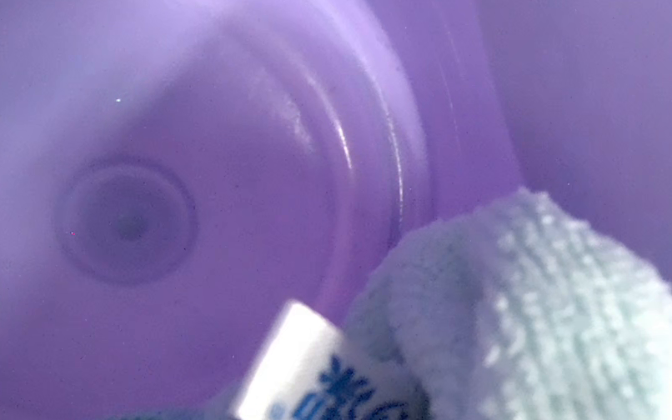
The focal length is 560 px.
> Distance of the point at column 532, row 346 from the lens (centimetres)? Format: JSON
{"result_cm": 6.0}
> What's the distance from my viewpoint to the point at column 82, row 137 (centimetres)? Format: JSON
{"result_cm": 13.4}
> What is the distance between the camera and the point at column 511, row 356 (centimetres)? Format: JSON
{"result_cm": 6.0}
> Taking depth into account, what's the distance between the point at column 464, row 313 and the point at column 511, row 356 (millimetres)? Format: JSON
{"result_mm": 10}
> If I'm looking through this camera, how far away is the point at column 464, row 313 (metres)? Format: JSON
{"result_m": 0.069}
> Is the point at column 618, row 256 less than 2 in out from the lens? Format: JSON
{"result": false}
